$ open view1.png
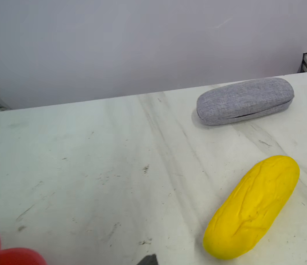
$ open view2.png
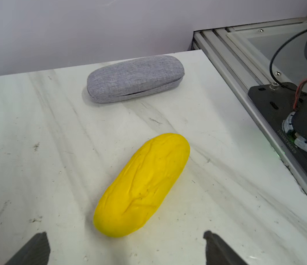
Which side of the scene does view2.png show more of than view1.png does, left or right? right
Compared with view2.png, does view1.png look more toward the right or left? left
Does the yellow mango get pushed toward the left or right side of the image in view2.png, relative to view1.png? left
